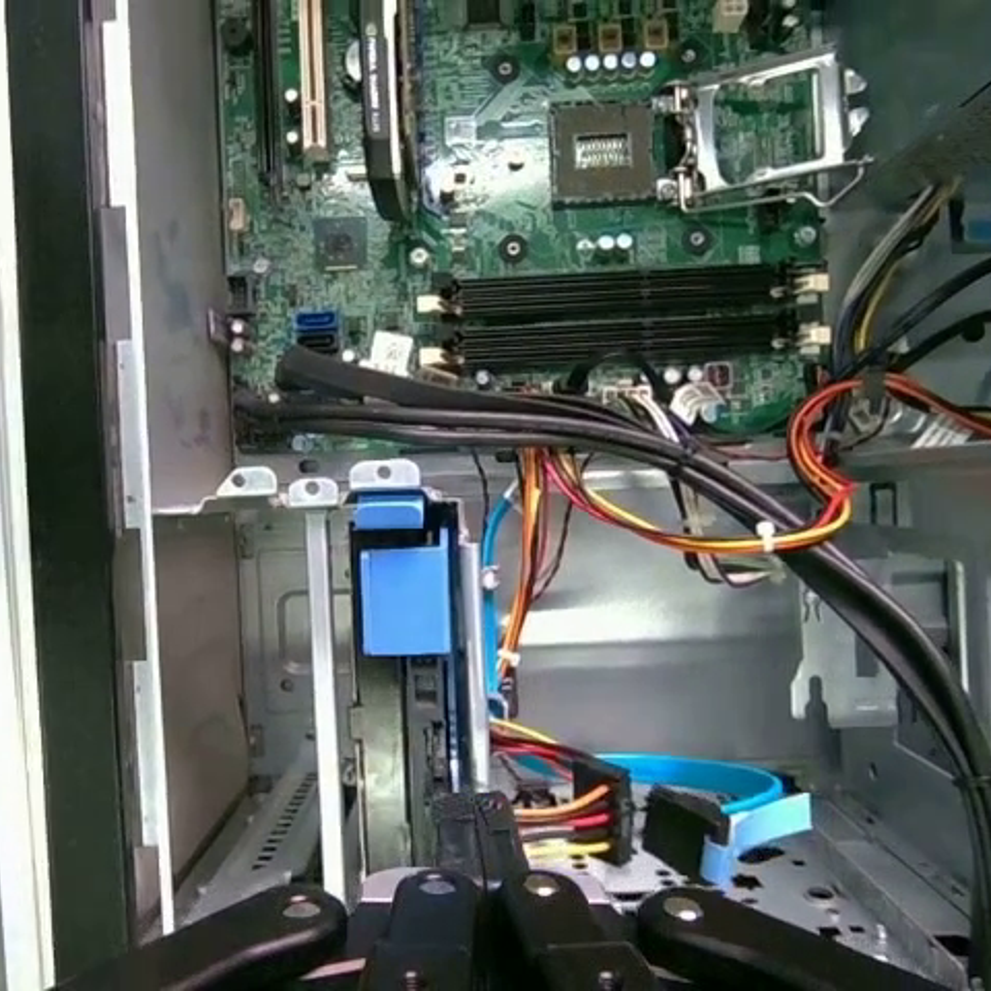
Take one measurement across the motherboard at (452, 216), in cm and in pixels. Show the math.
True span ≈ 24.4 cm
Edge pixels: (226, 216), (818, 216)
Span in pixels = 818 − 226 = 592 px
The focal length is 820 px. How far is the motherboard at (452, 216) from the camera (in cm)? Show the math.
Depth = focal length × true span / span in pixels = 820 × 24.4 / 592 = 33.8 cm
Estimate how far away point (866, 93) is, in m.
0.30
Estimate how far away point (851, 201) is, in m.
0.33
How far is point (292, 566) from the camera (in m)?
0.36
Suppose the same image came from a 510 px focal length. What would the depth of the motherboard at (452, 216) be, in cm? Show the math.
Depth = focal length × true span / span in pixels = 510 × 24.4 / 592 = 21.0 cm
